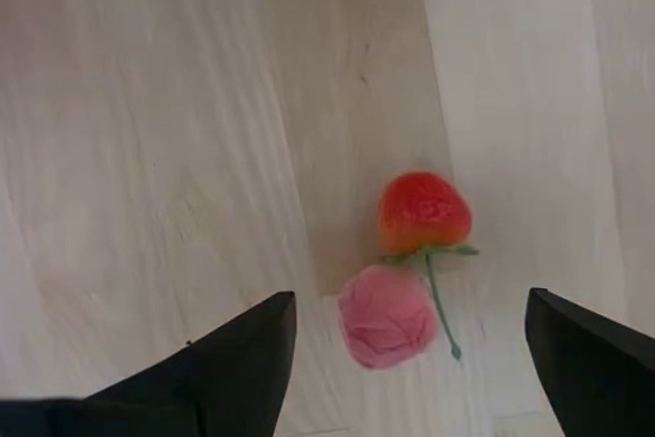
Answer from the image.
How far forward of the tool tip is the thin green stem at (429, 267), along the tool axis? 26 millimetres.
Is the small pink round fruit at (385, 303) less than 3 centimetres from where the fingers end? Yes.
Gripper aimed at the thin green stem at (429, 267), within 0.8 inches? Yes.
